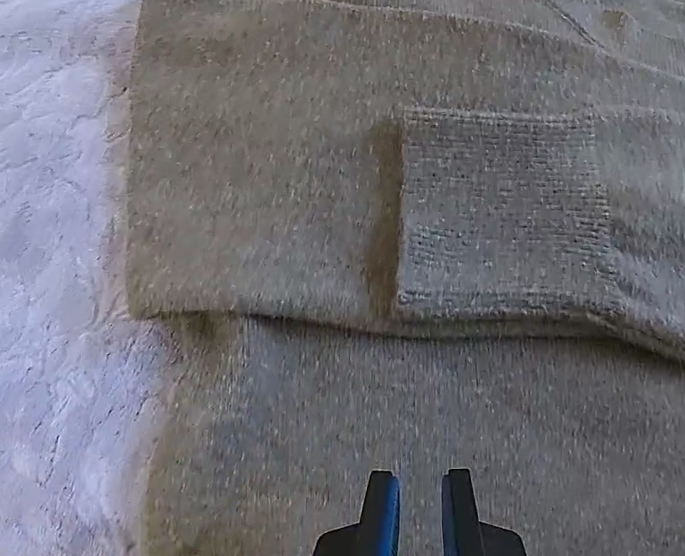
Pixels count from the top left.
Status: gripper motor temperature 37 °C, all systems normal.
- What depth would a depth sensor at the camera report for the spot at pixel (x=363, y=541)?
- 8 cm.
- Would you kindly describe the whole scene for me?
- A grey-brown knitted garment is laid out in folds and fills most of the view, with a ribbed cuff resting on top of it. A pale lavender-white, plush-looking surface is visible along the left side. The two dark tips of a gripper reach in from the bottom edge.
- Depth of the grey-brown knitted sweater near (x=502, y=210) from the viewer?
- 18 cm.
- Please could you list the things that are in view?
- A grey-brown knitted garment, a pale plush-looking surface and two dark gripper fingers.
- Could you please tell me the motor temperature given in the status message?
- 37 °C
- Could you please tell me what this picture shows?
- It shows a close-up, from a gripper's camera, of a folded grey-brown knitted garment lying on a pale, soft-looking surface.
